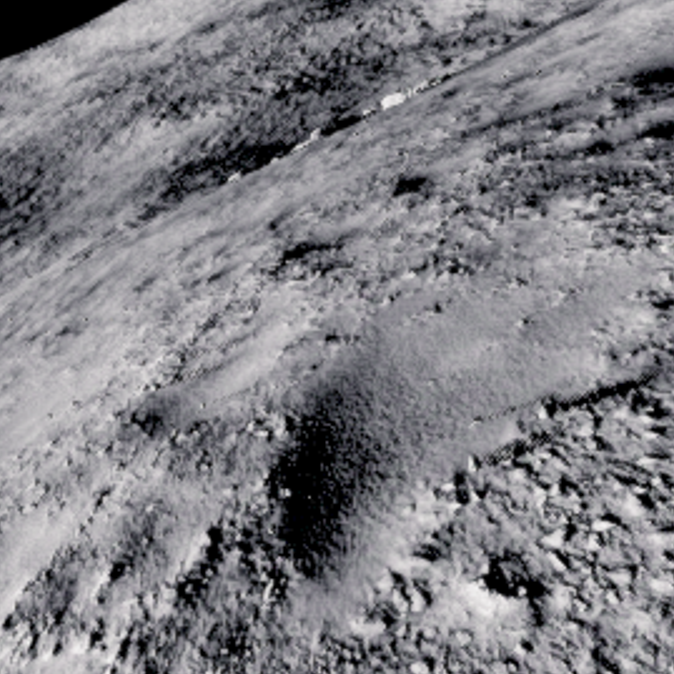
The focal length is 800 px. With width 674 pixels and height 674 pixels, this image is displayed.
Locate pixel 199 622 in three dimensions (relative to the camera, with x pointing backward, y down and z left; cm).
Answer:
(-240, 76, 40)

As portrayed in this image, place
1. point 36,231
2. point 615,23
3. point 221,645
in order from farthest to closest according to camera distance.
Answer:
point 36,231 > point 615,23 > point 221,645

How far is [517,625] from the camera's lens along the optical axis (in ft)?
5.99

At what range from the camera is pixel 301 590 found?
2278 millimetres

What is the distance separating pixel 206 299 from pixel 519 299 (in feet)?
12.2

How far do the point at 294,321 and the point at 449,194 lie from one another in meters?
1.59

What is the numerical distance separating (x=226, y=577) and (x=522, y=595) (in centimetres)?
96

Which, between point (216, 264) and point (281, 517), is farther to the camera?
point (216, 264)

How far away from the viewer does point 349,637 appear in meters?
2.03

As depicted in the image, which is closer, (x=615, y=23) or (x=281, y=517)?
(x=281, y=517)

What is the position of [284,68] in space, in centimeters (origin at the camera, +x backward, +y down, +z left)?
(-6220, -2183, 429)

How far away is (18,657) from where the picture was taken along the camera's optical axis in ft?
9.08

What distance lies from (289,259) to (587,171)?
8.11 feet

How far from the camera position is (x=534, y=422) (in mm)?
2421

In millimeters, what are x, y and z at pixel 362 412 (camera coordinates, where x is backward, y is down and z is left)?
(-3011, 241, -74)

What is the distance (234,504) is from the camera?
2.88m

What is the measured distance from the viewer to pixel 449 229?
4581mm

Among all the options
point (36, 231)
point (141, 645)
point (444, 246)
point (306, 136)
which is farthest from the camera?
point (36, 231)

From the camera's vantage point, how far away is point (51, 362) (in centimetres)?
795

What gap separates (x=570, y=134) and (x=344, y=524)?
365cm

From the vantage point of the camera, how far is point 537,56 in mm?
9967

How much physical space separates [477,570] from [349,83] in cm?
4908

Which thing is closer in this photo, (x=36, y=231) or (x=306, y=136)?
(x=306, y=136)
